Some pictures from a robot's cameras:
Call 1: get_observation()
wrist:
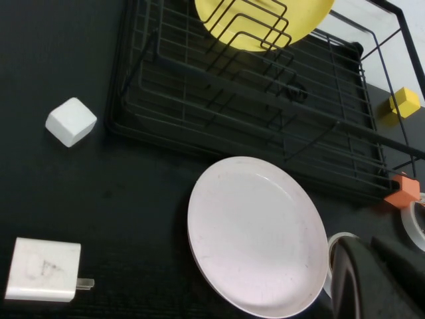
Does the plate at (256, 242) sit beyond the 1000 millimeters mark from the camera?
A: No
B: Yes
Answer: A: No
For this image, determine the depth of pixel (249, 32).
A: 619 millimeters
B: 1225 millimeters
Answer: A: 619 millimeters
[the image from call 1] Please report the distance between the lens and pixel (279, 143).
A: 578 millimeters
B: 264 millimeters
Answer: A: 578 millimeters
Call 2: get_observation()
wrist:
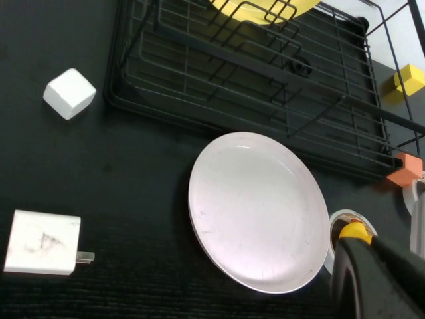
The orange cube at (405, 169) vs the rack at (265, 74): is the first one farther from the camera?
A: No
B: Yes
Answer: B: Yes
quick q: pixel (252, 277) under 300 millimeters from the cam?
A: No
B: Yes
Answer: A: No
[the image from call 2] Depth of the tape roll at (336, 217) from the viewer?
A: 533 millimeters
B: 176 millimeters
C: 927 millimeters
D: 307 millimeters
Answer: A: 533 millimeters
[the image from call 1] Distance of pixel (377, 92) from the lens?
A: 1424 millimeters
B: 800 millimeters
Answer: B: 800 millimeters
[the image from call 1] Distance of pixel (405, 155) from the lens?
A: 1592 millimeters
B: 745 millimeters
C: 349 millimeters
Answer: B: 745 millimeters
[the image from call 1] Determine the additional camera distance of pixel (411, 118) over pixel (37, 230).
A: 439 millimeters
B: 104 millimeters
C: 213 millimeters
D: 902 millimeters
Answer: A: 439 millimeters
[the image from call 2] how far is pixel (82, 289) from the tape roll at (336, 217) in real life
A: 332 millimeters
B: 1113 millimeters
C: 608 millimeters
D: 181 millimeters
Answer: A: 332 millimeters
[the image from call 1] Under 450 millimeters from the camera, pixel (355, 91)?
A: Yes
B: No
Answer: B: No
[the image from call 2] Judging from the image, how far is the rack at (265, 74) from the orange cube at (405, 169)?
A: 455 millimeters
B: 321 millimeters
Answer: B: 321 millimeters
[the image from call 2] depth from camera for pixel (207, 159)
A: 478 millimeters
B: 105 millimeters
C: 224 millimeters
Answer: A: 478 millimeters
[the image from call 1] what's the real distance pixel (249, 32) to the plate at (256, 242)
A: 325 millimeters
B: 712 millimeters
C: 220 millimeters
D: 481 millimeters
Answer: A: 325 millimeters
